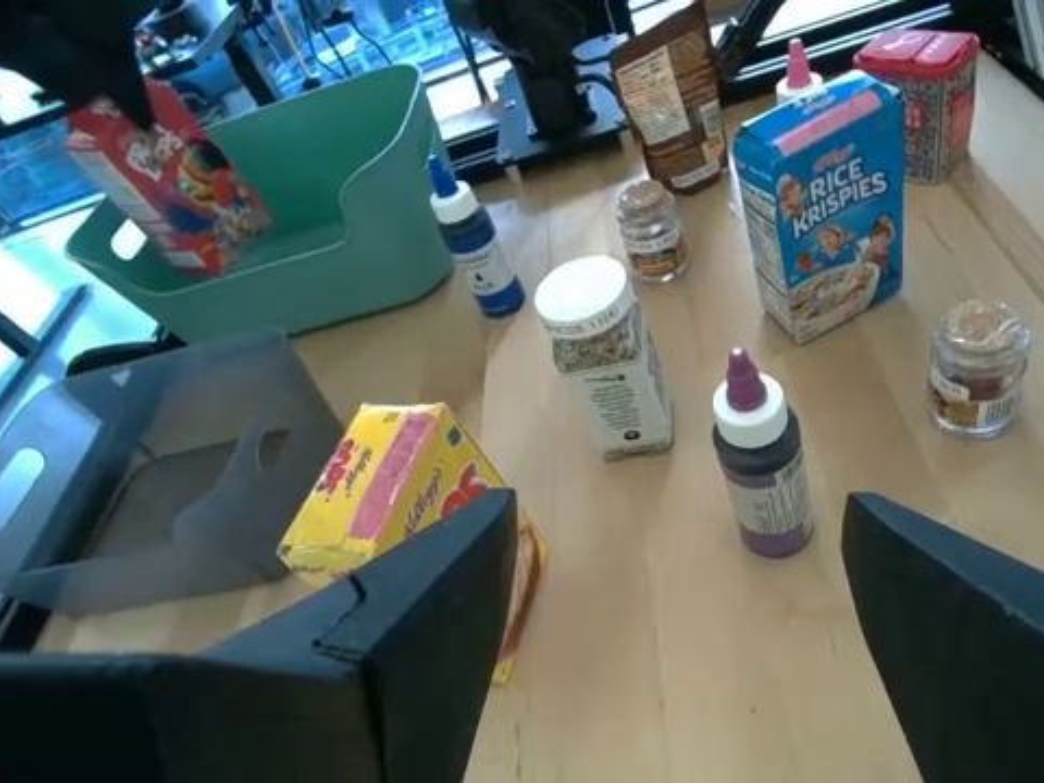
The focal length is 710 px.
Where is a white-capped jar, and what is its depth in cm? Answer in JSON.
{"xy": [586, 296], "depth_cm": 32.5}
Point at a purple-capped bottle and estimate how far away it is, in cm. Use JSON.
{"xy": [753, 416], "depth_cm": 26.8}
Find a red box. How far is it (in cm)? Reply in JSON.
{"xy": [159, 170], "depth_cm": 49.2}
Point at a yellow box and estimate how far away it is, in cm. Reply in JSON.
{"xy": [412, 468], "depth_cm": 26.5}
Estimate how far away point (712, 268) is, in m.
0.48
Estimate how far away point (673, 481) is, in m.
0.38
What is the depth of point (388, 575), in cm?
7.5
